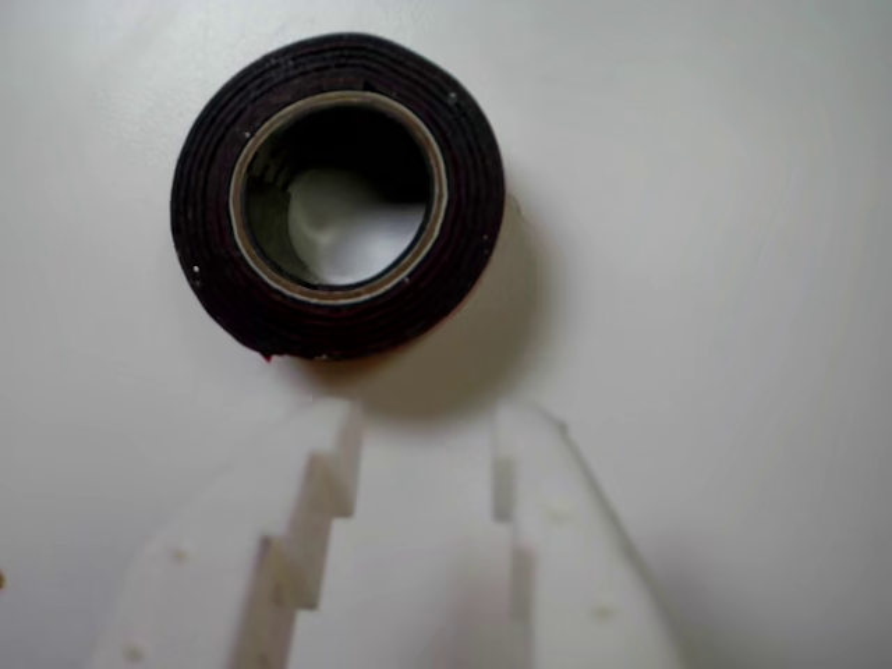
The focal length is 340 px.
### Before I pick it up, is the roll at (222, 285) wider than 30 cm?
no

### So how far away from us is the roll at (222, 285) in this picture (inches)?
5.5 in

